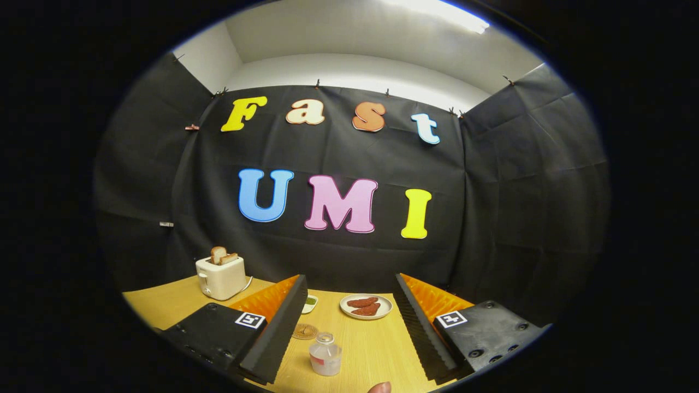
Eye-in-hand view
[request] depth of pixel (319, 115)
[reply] Roughly 93.5 cm.
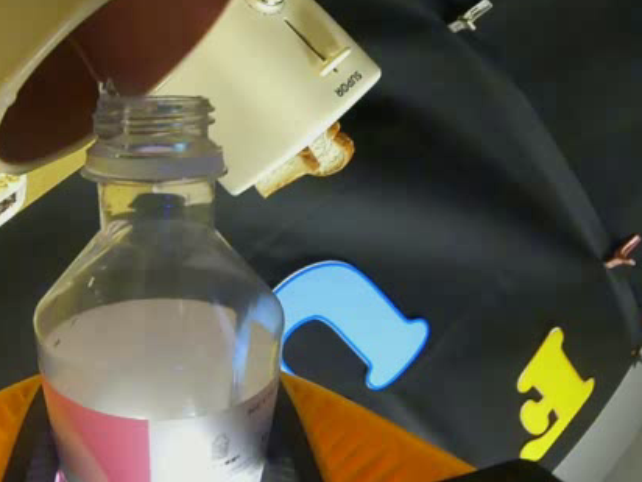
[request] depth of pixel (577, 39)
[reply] Roughly 96.4 cm.
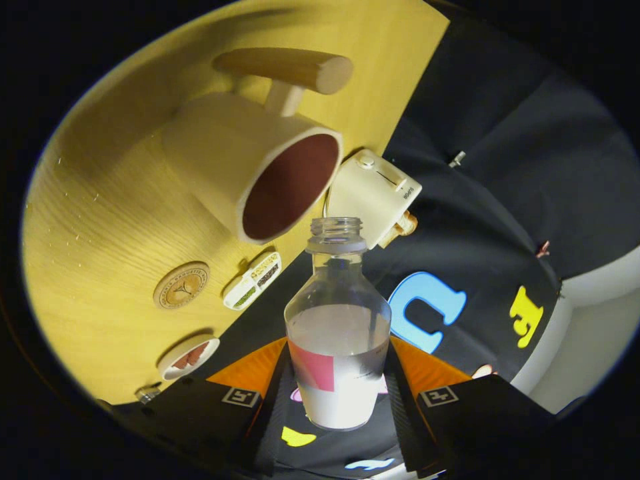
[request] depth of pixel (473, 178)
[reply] Roughly 89.3 cm.
